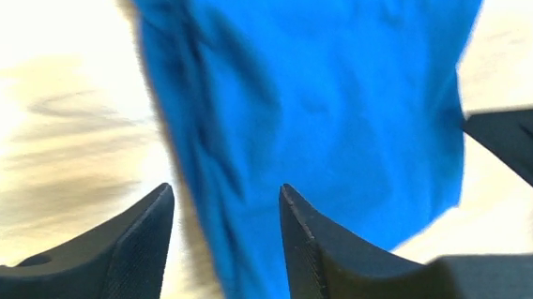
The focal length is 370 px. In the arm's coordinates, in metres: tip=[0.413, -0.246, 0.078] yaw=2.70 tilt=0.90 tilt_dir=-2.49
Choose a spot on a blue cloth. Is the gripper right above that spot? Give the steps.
Blue cloth: pixel (300, 61)
Where the gripper would land: (174, 170)
Gap right in the picture ≈ 0.063 m
Gap up in the picture ≈ 0.059 m
Picture right, in the arm's axes = (cos(yaw), sin(yaw)) = (cos(2.70), sin(2.70)) = (-0.904, 0.427)
Picture up, in the arm's axes = (-sin(yaw), cos(yaw)) = (-0.427, -0.904)
Move = gap right × picture right + gap up × picture up = 0.063 × (-0.904, 0.427) + 0.059 × (-0.427, -0.904) = (-0.082, -0.026) m
New position = tip + move = (0.413, -0.246) + (-0.082, -0.026) = (0.331, -0.272) m
Distance to move = √((-0.082)² + (-0.026)²) = 0.086 m
Lined up (within 0.02 m)? 0.086 ≥ 0.02, so no
